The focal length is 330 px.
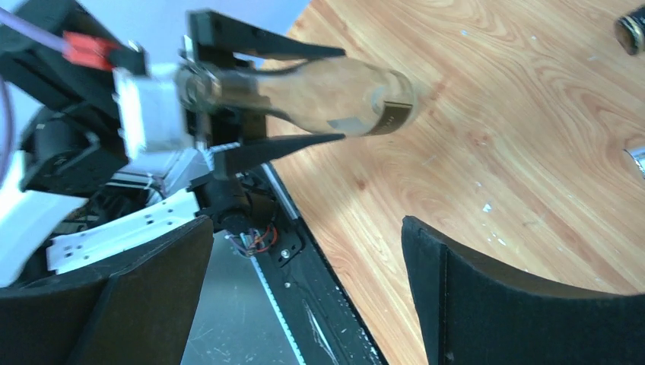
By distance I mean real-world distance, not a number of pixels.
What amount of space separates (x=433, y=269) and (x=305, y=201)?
1.459 feet

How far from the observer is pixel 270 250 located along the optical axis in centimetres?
57.0

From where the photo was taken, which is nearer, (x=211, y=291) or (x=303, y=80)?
(x=303, y=80)

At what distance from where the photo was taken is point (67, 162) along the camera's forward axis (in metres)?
0.273

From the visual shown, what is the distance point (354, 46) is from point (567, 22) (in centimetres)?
28.3

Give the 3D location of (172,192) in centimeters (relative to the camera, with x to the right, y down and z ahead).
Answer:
(-35.7, 2.7, 79.0)

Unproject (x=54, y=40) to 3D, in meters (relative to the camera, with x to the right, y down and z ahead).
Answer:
(-0.168, -0.089, 0.206)

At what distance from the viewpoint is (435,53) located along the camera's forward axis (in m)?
0.451

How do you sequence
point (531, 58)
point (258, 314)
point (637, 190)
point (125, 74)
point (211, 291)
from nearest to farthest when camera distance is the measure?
point (125, 74)
point (637, 190)
point (531, 58)
point (258, 314)
point (211, 291)

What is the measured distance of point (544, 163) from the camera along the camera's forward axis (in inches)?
14.14

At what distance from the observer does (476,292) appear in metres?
0.078

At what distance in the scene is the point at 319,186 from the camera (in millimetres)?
535

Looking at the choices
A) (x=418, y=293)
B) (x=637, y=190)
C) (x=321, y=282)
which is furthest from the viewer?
(x=321, y=282)

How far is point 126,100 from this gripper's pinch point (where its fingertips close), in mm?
121

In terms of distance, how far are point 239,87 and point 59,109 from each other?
0.484ft

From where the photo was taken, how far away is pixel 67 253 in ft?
1.368

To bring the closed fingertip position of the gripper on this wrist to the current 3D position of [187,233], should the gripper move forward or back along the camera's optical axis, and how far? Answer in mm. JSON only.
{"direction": "back", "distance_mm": 28}

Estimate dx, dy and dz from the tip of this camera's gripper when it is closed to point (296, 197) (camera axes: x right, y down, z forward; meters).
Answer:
(-0.034, 0.009, 0.412)

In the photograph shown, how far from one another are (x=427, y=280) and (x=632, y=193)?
33.5cm

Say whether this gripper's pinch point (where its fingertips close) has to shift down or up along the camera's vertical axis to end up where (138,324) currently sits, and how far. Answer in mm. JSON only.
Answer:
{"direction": "down", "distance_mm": 20}

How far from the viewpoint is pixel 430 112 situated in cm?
44.4

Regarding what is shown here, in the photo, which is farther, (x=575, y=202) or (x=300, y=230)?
(x=300, y=230)

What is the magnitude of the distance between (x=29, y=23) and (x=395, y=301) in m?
0.453

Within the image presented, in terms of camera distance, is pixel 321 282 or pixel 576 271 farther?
pixel 321 282

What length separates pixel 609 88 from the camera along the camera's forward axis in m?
0.335

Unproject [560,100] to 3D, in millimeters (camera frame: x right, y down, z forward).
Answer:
(267, -89, 359)

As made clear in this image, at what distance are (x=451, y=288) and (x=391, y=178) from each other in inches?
14.89
